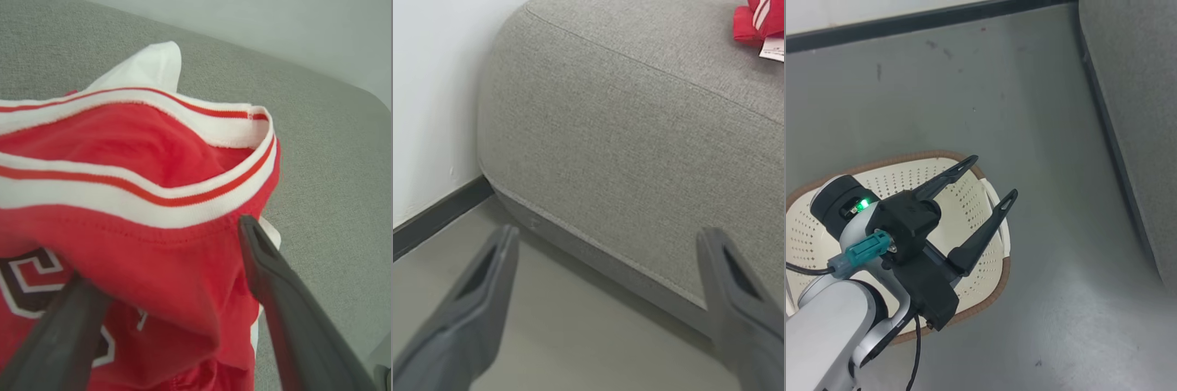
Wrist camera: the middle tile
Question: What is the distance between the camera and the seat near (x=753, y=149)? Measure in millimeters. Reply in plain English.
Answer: The z-distance from the camera to the seat near (x=753, y=149) is 394 millimetres.

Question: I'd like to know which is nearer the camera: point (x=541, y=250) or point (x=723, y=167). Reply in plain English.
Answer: Comparing point (x=541, y=250) with point (x=723, y=167), the nearer to the camera is point (x=723, y=167).

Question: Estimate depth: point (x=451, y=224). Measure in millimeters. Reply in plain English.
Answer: In camera coordinates, point (x=451, y=224) has a depth of 660 millimetres.

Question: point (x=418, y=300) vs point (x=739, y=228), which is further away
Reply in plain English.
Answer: When point (x=418, y=300) and point (x=739, y=228) are compared by camera distance, the farther is point (x=418, y=300).

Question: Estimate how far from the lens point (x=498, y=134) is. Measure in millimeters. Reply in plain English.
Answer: From the lens, point (x=498, y=134) is about 519 millimetres away.

